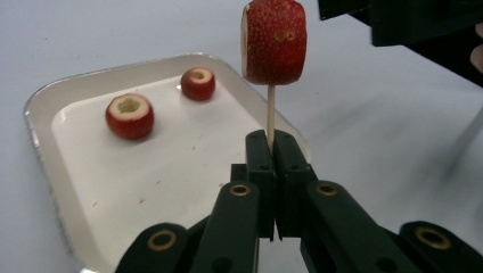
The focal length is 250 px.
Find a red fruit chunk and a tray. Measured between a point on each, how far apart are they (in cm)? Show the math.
Red fruit chunk: pixel (130, 115), depth: about 15.9 cm
Tray: pixel (130, 184), depth: about 15.0 cm
Gap across the image: about 4.3 cm
Depth gap = 15.9 - 15.0 = 0.9 cm
Distance = sqrt(gap across the image^2 + depth gap^2) = sqrt(4.3^2 + 0.9^2) = 4.4 cm
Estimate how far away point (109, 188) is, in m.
0.15
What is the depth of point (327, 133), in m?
0.22
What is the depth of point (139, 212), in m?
0.14
